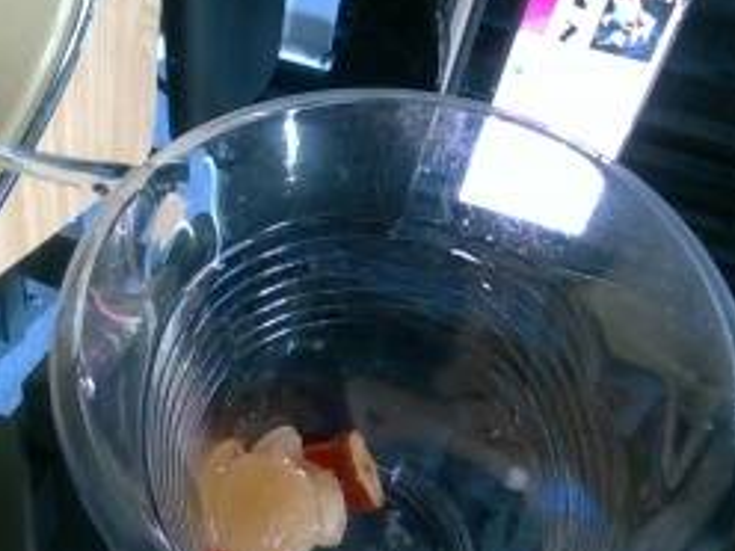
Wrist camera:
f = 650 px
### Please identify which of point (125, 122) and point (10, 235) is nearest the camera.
point (10, 235)

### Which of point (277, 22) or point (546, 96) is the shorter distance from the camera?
point (277, 22)

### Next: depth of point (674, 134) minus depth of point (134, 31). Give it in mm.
1663 mm

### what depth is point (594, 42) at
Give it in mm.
1777 mm

